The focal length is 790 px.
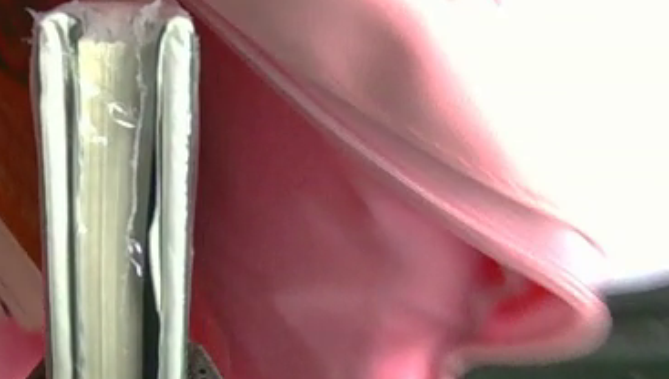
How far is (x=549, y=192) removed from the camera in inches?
5.34

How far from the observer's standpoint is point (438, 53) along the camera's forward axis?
0.431 ft

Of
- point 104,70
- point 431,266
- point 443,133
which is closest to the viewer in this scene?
point 104,70

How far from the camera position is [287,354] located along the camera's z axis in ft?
0.61

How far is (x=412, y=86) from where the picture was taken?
133 millimetres

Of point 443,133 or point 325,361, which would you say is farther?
point 325,361

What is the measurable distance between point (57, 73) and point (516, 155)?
0.280 ft

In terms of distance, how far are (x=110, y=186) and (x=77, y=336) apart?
0.052 ft

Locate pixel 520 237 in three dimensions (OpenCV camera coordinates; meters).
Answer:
(0.029, 0.008, 0.137)

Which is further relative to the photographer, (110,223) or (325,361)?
(325,361)

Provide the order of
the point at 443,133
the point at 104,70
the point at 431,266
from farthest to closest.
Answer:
the point at 431,266
the point at 443,133
the point at 104,70

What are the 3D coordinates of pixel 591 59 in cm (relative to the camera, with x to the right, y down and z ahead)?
(16.4, -8.4, 57.0)

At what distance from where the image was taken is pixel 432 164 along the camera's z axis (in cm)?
13.8

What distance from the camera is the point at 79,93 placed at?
71 millimetres

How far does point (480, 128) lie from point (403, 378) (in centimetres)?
6.4

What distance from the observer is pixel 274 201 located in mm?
176

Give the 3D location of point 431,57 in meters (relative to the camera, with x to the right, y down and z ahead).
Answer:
(0.014, -0.020, 0.131)

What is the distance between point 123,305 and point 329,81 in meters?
0.07

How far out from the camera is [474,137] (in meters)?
0.14

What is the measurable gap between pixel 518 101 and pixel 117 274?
0.275ft

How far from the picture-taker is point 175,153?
0.247ft

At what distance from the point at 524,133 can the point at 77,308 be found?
3.40 inches

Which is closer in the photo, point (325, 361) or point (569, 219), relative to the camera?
point (569, 219)
